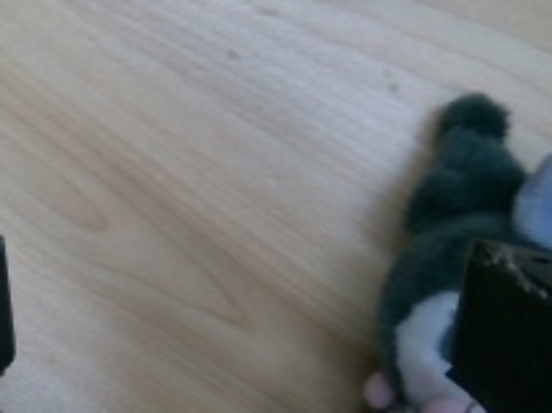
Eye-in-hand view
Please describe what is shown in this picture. A dark plush toy with a pale patch lies on a light wood-grain surface, partly hidden by a black gripper jaw on the right, while another black jaw is just visible at the left edge.
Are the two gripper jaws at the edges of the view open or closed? The gripper jaws are open, with a wide gap between them.
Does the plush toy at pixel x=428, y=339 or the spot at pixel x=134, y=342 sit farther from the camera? spot at pixel x=134, y=342
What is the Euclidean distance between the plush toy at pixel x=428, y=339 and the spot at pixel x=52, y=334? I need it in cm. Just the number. 9.9
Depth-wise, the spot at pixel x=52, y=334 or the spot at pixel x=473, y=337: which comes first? spot at pixel x=473, y=337
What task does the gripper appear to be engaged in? Possibly reaching for a stuffed toy.
